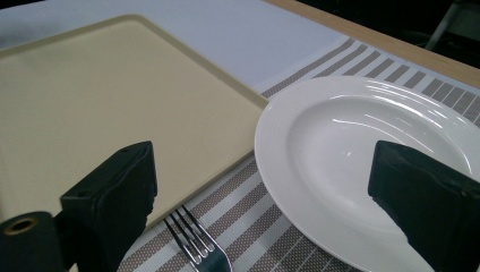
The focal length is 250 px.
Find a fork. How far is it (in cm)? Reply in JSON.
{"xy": [207, 257], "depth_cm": 18.6}
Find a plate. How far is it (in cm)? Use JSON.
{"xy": [325, 120], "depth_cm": 26.5}
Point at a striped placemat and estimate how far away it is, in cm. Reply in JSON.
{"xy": [265, 245], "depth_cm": 19.4}
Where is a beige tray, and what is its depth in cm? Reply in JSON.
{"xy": [106, 87], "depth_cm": 31.7}
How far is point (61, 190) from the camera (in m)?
0.221
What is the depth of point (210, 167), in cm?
24.0
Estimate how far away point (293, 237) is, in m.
0.198
